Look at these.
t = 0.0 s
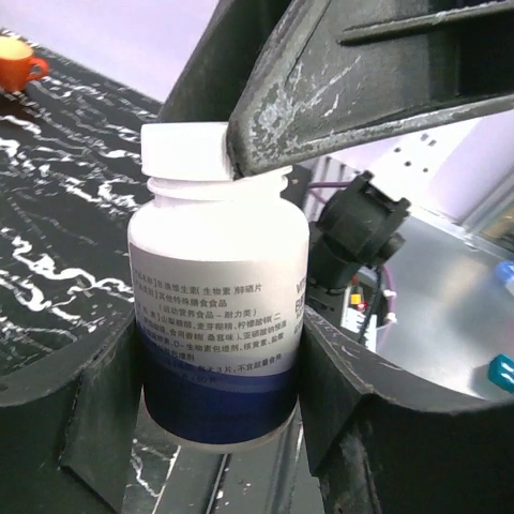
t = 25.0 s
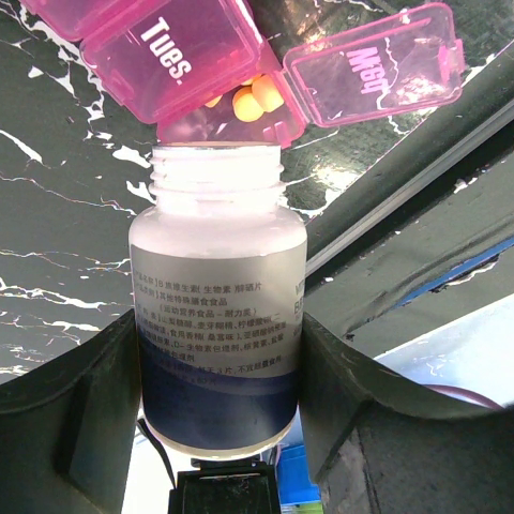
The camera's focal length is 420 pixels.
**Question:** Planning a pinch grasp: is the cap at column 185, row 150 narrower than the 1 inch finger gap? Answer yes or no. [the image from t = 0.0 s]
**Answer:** yes

